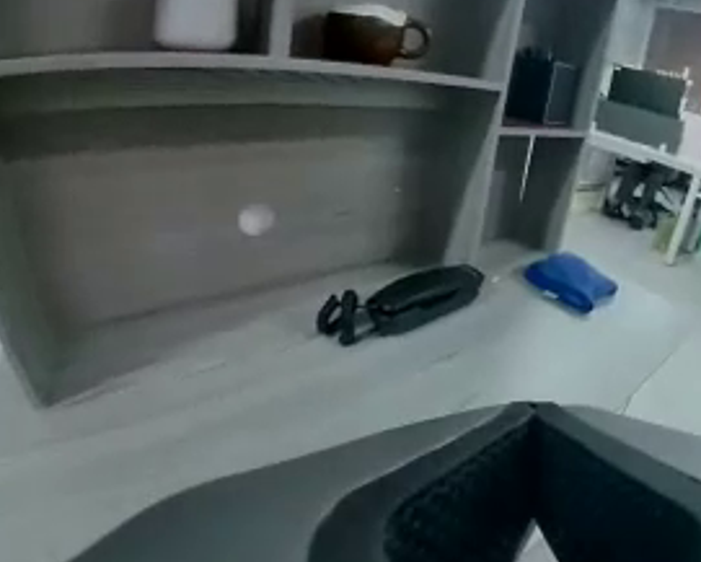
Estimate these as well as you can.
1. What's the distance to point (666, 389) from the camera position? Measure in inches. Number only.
48.4
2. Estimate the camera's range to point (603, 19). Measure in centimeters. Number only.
49.1
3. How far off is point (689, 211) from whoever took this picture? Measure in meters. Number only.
1.764
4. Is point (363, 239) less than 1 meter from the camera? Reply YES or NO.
YES
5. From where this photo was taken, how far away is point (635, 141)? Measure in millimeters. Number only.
1968
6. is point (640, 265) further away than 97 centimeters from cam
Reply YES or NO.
YES
